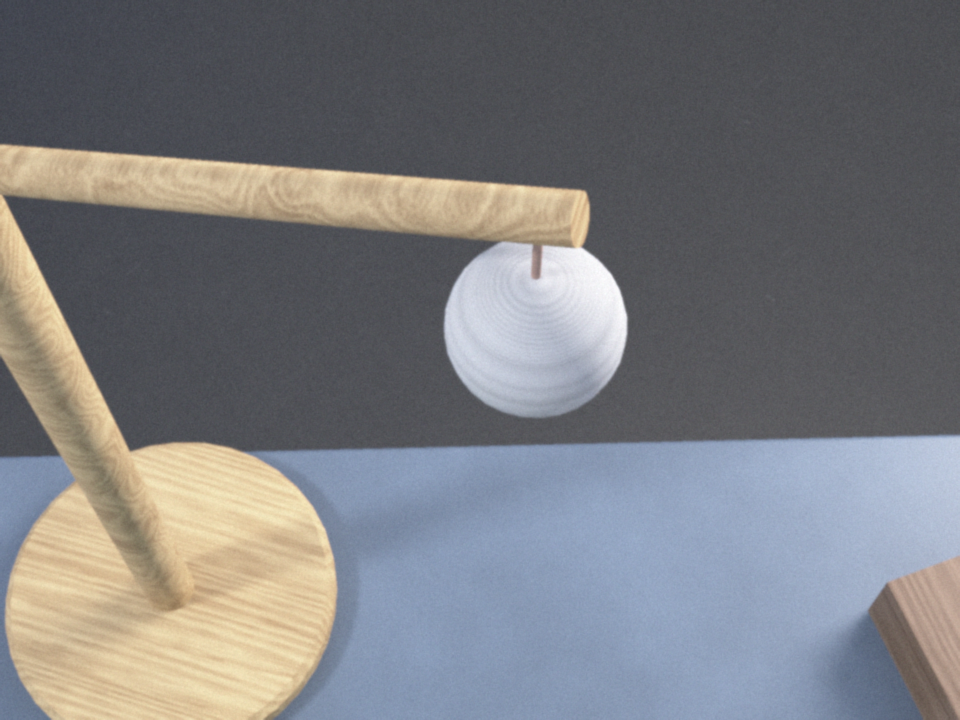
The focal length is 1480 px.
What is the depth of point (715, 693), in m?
0.586
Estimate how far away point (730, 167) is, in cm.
169.1
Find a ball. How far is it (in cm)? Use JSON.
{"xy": [535, 329], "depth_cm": 30.4}
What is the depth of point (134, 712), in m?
0.568
